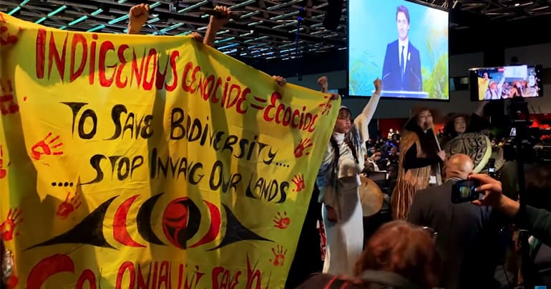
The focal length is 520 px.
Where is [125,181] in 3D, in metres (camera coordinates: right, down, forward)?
(-0.67, 0.17, 2.33)

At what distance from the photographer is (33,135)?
210cm

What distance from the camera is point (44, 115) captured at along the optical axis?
215 cm

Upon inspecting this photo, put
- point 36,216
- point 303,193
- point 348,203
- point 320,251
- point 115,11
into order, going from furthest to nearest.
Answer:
point 115,11 → point 320,251 → point 348,203 → point 303,193 → point 36,216

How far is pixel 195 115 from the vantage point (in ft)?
8.36

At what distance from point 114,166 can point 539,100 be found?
46.1 ft

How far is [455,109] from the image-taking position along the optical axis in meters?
15.8

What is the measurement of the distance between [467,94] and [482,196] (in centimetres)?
1461

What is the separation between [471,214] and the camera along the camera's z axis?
3.14 metres

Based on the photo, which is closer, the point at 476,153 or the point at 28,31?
the point at 28,31

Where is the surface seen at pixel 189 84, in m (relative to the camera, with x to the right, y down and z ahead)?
(-0.41, -0.29, 2.53)

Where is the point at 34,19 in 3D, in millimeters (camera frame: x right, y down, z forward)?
(-5505, -2847, 12000)

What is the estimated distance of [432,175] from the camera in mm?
4750

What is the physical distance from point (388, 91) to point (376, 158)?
4.31 meters

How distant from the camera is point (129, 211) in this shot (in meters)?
2.33

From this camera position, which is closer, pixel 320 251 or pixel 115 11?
pixel 320 251

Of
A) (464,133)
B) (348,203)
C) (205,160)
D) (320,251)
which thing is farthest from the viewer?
(464,133)

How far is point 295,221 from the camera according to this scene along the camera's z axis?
2977mm

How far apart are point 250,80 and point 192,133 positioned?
50 cm

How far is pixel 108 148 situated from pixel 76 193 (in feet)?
0.76

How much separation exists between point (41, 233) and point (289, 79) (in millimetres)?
17936

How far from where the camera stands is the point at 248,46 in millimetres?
16266

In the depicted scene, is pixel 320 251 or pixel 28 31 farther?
pixel 320 251
